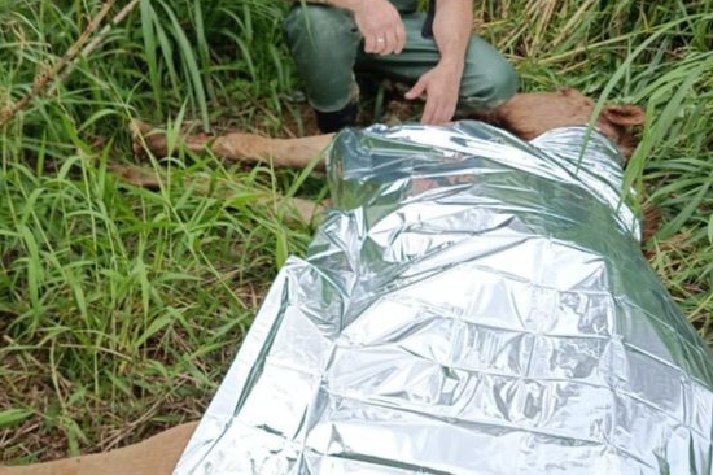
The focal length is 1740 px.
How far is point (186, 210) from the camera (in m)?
4.19
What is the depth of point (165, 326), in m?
3.92
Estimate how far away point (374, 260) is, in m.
3.64
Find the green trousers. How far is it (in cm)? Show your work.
Position in the image: (345, 59)
Opposite edges: (288, 43), (516, 82)
Size in pixels = √((516 - 288)² + (82 - 43)²) = 231 px
Real size ≈ 62.0 cm
Distance = focal length · real size / size in pixels = 1740 · 62.0 / 231 = 467.0 cm
